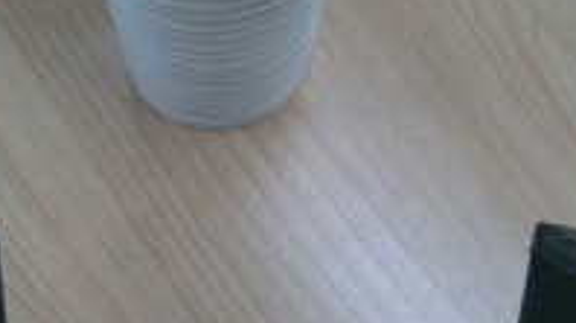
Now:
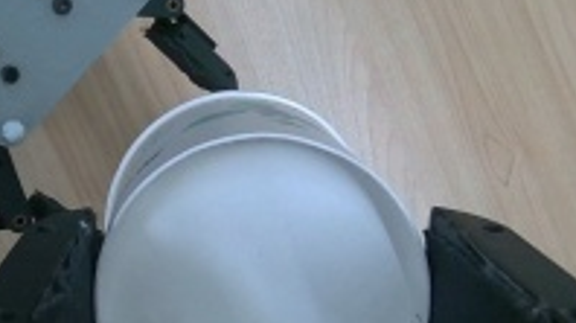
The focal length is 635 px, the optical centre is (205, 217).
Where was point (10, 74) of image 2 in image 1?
moved
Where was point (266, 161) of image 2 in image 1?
moved
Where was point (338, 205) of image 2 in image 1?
moved
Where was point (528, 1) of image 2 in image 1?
out of view
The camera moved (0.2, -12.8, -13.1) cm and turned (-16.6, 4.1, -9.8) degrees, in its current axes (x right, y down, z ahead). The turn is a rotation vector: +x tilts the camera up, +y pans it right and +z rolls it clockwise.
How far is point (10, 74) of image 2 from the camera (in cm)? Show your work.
Same point in image 1: it moved, so can't triangulate
Depth by eye ≈ 15.8 cm
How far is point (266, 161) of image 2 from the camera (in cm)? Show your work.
Same point in image 1: it moved, so can't triangulate
Depth by eye ≈ 9.0 cm
